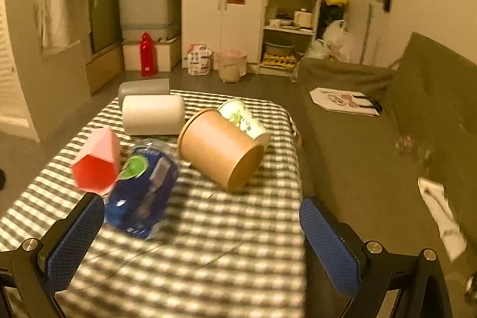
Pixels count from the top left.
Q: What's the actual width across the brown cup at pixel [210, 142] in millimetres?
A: Around 73 millimetres
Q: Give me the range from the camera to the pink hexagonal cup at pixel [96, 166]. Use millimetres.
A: Around 271 millimetres
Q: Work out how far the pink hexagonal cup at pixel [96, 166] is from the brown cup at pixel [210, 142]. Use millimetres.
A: Around 147 millimetres
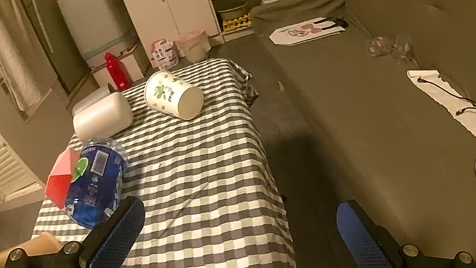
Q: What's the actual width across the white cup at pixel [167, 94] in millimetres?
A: Around 57 millimetres
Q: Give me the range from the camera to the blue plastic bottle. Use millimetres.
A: Around 210 millimetres
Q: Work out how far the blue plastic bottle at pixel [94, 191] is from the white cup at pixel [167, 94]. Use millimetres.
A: Around 176 millimetres
